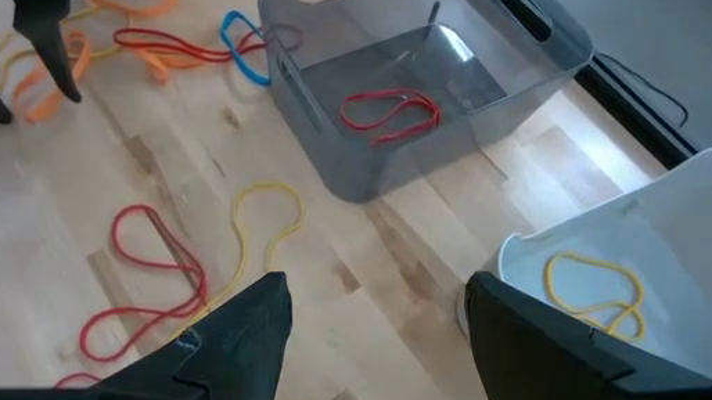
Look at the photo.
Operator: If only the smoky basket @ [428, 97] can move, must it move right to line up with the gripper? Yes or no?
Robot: No
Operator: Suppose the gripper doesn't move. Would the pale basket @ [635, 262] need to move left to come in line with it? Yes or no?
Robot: Yes
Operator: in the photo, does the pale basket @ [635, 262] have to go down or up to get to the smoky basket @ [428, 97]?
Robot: up
